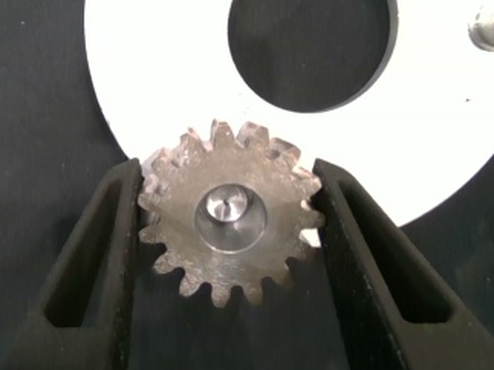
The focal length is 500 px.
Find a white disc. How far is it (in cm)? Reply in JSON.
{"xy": [415, 133], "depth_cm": 15.4}
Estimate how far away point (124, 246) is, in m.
0.092
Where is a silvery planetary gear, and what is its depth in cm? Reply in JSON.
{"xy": [228, 188], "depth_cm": 11.1}
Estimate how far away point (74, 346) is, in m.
0.072
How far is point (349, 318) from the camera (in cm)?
9.4
